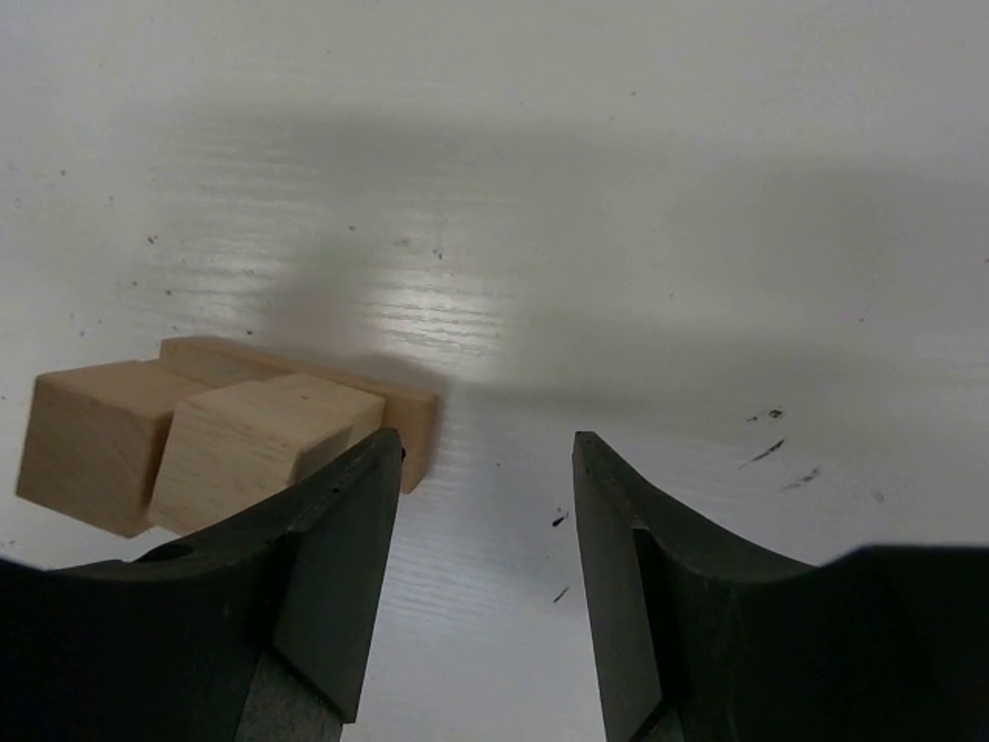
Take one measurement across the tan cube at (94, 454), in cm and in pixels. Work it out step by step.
Physical size ≈ 3.9 cm
Opposite edges: (71, 515), (130, 362)
Size in pixels = √((130 - 71)² + (515 - 362)²) = 164 px
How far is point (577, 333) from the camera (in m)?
0.19
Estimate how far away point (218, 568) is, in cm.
6.5
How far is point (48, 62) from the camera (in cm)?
20.0
